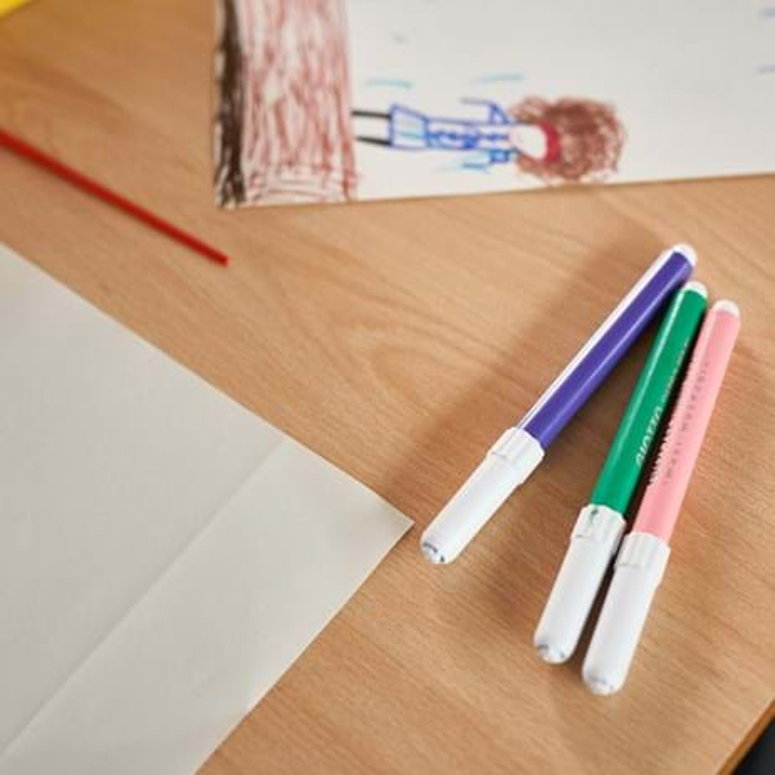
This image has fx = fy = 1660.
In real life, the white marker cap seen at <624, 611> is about 0.050 m long.
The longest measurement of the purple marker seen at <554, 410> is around 0.130 m.
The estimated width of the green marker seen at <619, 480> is 0.011 m.
